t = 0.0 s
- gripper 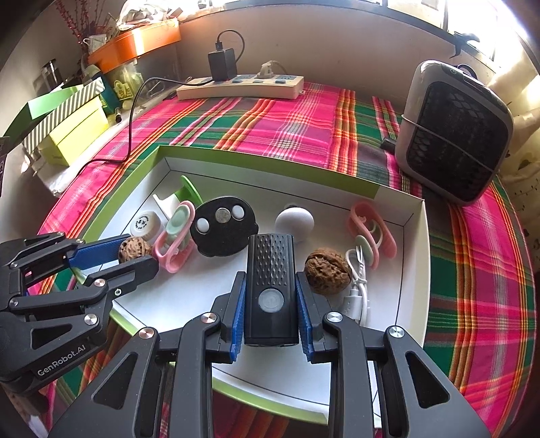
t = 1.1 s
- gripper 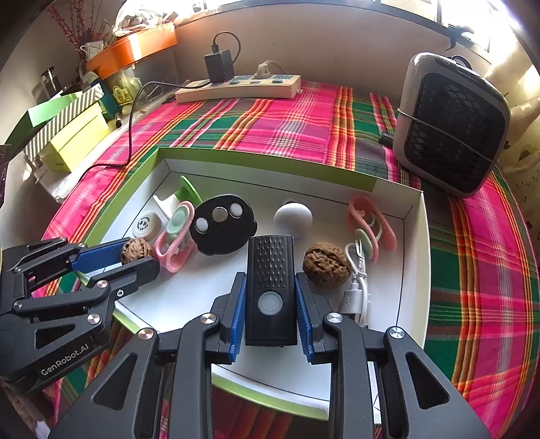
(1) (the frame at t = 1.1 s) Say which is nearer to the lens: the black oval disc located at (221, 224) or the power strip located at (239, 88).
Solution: the black oval disc
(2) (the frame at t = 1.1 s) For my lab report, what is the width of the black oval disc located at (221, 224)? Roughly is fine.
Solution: 5 centimetres
